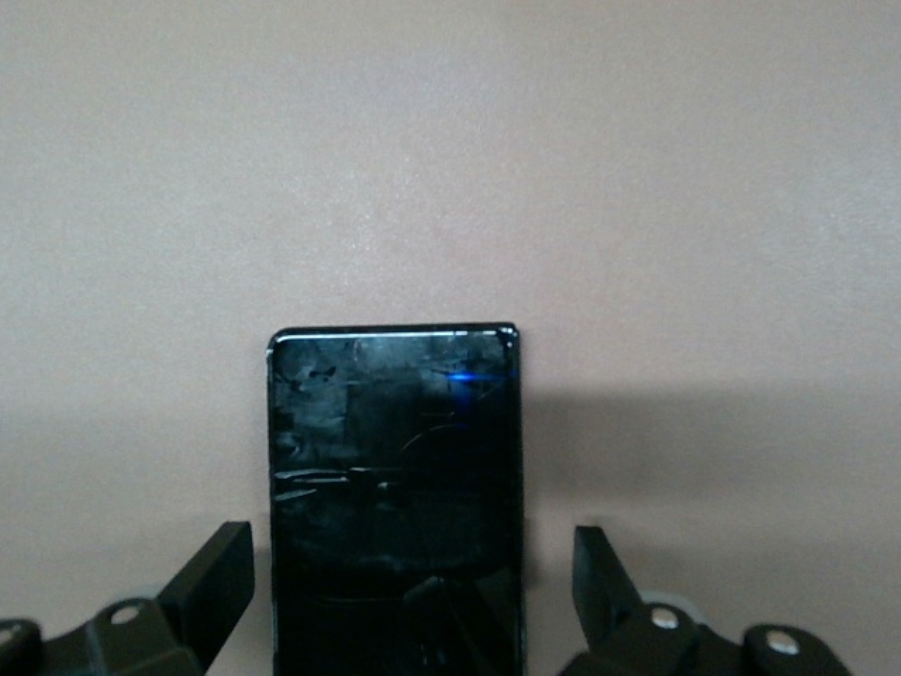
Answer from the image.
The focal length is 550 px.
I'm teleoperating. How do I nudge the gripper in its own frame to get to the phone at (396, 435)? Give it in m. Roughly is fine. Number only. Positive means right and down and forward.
(-0.01, -0.03, -0.01)
